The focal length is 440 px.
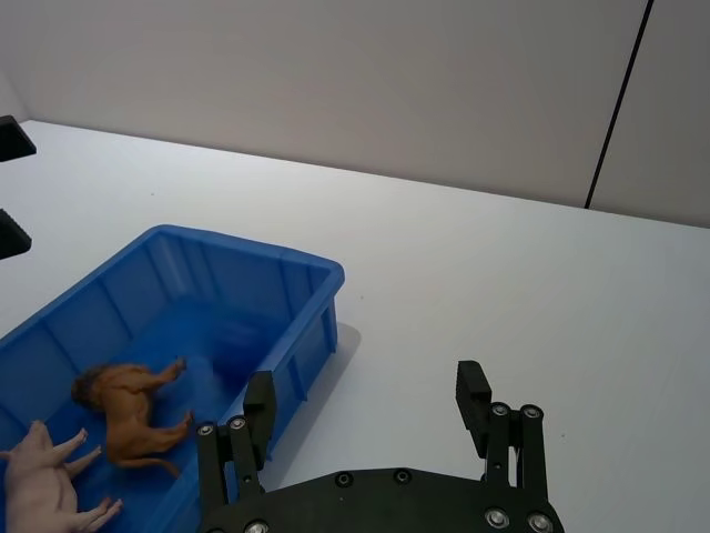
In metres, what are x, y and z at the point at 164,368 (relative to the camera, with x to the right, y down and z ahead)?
(-0.144, 0.078, 0.334)

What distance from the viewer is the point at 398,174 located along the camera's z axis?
55.8cm

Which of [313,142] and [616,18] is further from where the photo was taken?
[313,142]

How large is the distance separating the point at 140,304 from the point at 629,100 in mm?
470

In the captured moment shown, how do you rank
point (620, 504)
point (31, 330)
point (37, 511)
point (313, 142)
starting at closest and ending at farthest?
point (37, 511) < point (620, 504) < point (31, 330) < point (313, 142)

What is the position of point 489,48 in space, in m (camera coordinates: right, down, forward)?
(0.135, -0.215, 0.427)

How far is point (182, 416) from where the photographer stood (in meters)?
0.301

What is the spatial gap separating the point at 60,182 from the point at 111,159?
0.078m

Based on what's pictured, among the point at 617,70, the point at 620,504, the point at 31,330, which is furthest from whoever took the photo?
the point at 617,70

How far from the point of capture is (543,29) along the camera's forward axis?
0.398 metres

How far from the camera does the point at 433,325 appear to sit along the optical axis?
1.168 feet

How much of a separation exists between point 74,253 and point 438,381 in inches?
15.89

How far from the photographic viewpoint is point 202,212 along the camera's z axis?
515 millimetres

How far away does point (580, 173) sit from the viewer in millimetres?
458

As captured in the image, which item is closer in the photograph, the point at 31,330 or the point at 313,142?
the point at 31,330

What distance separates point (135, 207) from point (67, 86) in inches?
13.95

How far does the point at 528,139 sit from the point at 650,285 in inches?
7.47

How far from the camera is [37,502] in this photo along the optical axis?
22.4 centimetres

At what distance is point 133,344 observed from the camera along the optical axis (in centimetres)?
35.2

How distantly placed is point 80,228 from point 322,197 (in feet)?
0.933

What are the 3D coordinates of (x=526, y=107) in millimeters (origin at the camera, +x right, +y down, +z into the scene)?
(178, -163, 444)

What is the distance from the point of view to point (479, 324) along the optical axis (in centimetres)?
35.4
